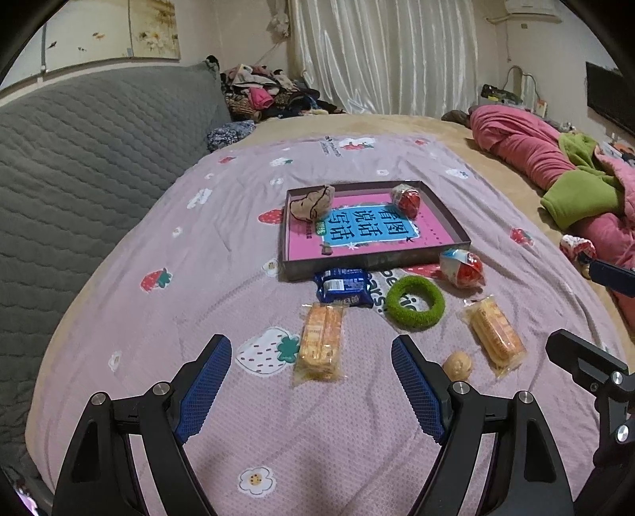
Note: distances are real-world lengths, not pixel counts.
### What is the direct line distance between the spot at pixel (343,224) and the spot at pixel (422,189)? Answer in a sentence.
The distance of the spot at pixel (343,224) from the spot at pixel (422,189) is about 8.5in.

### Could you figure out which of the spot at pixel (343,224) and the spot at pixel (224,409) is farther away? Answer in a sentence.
Of the spot at pixel (343,224) and the spot at pixel (224,409), the camera is farther from the spot at pixel (343,224).

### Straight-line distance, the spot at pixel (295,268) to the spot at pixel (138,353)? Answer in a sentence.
The estimated distance from the spot at pixel (138,353) to the spot at pixel (295,268) is 10.2in.

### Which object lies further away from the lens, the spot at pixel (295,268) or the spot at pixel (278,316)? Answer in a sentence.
Between the spot at pixel (278,316) and the spot at pixel (295,268), the one that lies farther from the camera is the spot at pixel (295,268).

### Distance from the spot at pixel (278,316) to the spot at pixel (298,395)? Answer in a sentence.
distance from the spot at pixel (298,395) to the spot at pixel (278,316) is roughly 4.2in

